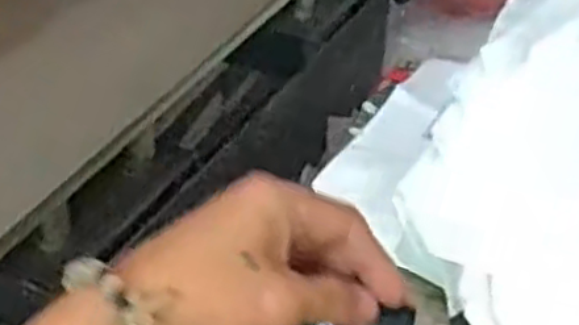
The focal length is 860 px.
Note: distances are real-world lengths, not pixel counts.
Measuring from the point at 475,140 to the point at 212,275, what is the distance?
38.4cm

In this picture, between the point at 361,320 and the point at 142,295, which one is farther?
the point at 361,320

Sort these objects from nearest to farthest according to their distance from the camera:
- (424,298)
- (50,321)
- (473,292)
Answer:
(50,321)
(473,292)
(424,298)

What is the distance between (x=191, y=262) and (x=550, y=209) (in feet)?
1.175

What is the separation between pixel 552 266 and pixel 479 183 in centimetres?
8.6

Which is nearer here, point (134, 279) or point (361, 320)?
point (134, 279)

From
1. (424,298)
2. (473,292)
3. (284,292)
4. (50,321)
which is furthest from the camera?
(424,298)

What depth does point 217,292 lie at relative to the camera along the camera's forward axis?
1.154ft

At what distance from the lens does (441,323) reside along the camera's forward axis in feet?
2.218

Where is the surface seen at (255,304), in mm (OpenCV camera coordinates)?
(-14, 60, 362)

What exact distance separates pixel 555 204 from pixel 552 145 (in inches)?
1.85

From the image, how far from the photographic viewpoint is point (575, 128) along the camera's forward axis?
2.144 ft

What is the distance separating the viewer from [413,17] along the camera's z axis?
169.3cm

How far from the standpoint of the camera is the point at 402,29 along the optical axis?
5.545 feet

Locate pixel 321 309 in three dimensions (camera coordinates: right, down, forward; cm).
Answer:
(1.4, 6.5, 38.3)

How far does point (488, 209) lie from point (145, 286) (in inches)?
14.71

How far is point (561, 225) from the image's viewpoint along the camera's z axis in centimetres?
62.7

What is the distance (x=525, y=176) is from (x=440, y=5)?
42.16 inches

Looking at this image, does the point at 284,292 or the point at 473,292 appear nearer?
the point at 284,292

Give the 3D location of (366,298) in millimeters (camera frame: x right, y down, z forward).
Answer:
(35, 64, 408)

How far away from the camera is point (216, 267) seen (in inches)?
14.06

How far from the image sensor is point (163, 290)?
0.343 meters

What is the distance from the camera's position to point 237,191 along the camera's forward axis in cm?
38.0
